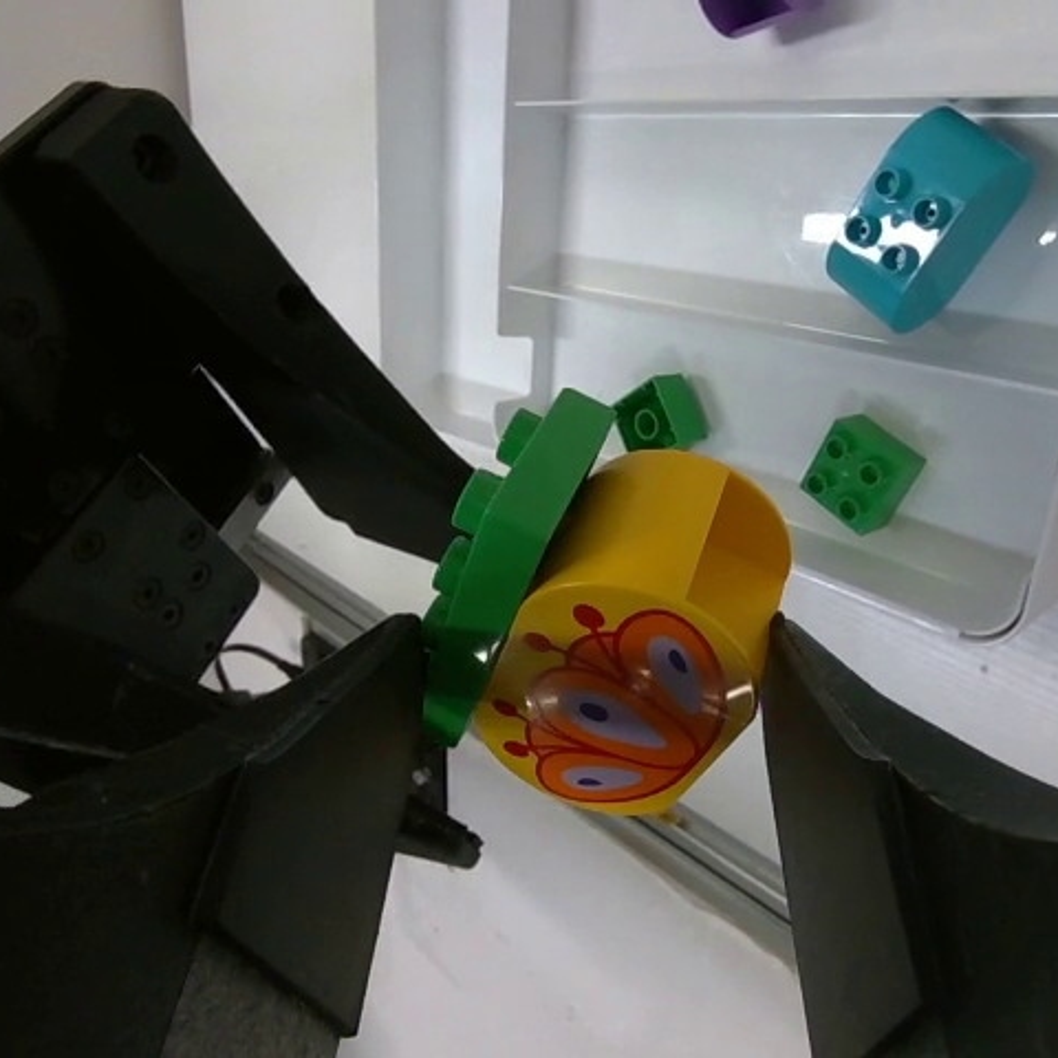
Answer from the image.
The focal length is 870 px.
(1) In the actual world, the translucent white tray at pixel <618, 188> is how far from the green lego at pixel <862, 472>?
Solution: 17.9 cm
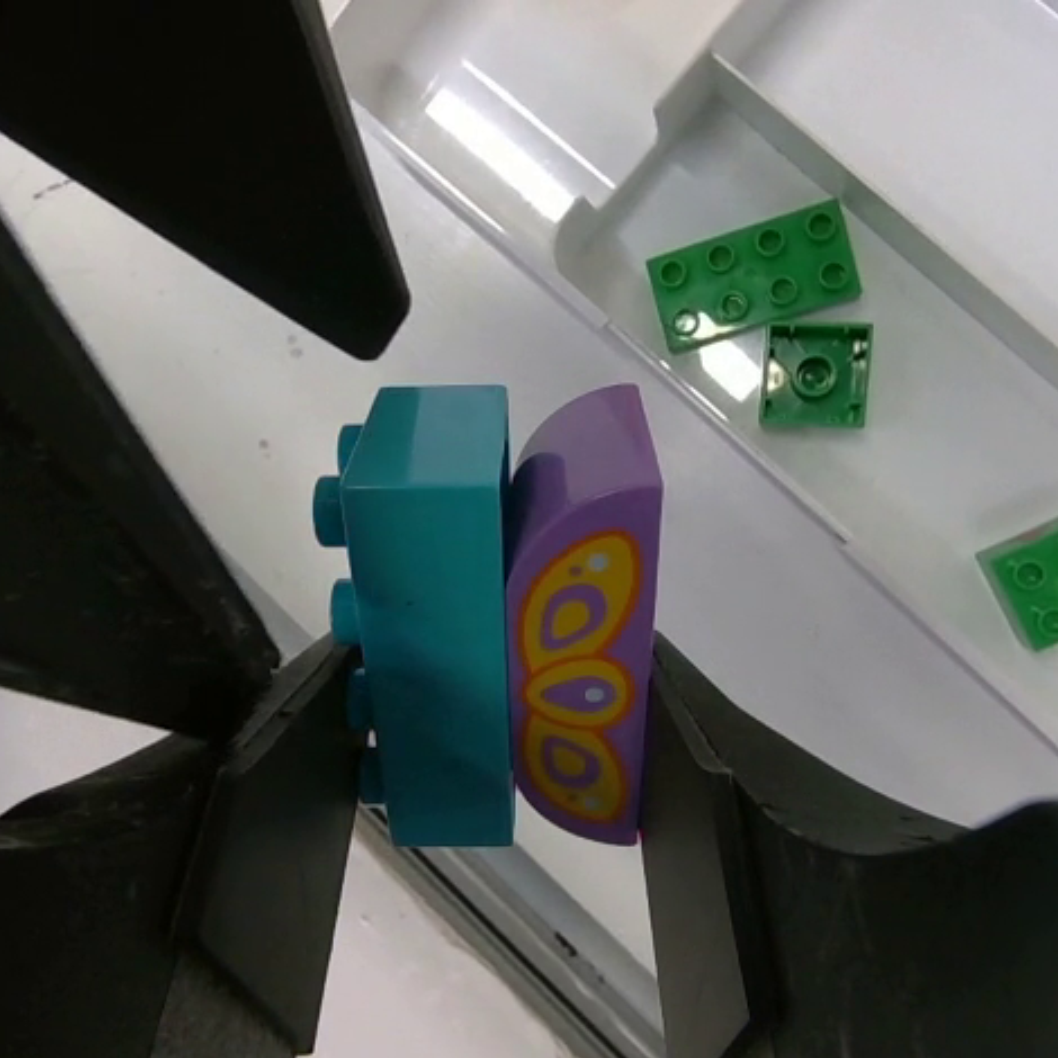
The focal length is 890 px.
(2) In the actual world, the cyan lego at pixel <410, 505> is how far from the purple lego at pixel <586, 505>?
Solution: 2.1 cm
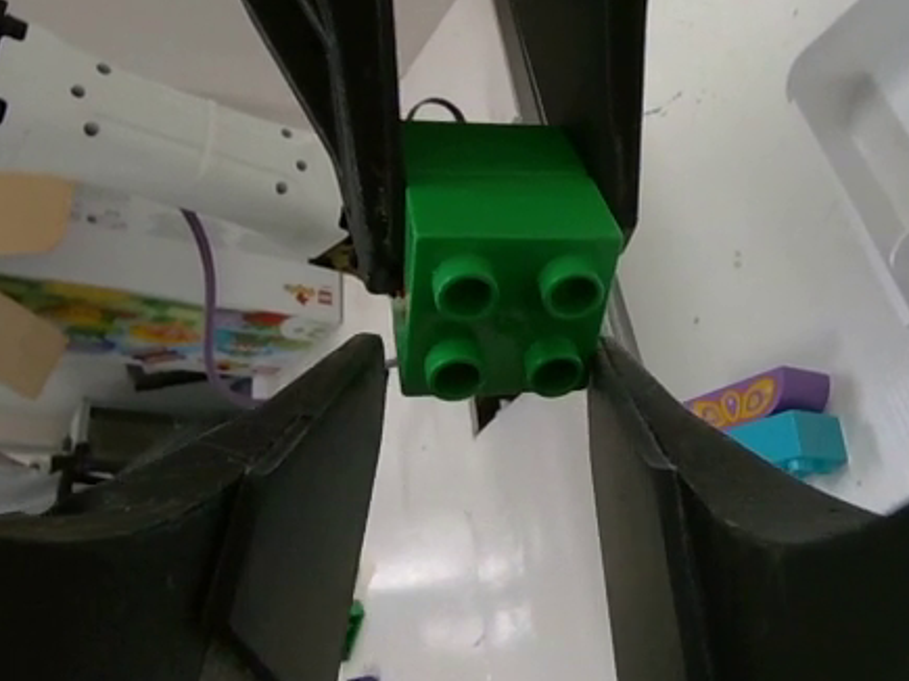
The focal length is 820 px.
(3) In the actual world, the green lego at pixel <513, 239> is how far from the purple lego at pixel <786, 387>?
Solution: 26.4 cm
